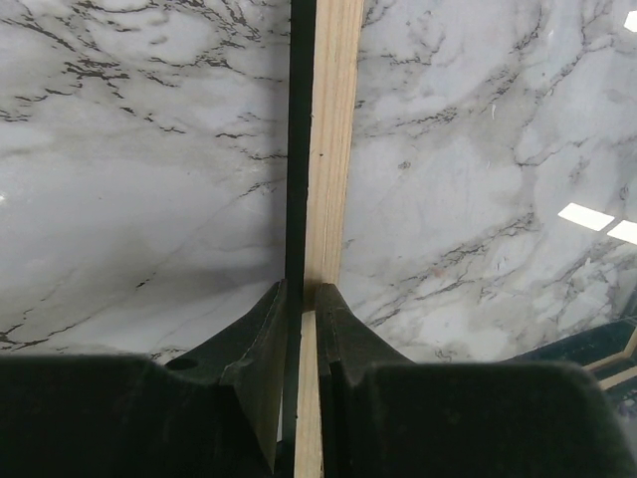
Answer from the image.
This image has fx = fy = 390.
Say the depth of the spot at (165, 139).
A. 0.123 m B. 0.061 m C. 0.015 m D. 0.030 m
A.
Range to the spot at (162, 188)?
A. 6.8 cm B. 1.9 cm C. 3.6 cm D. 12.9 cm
D.
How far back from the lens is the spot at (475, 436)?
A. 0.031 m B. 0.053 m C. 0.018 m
A.
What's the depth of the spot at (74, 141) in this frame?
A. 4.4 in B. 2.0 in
A.
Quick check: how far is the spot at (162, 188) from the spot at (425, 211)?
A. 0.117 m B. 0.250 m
A.
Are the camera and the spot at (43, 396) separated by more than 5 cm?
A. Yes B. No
B.
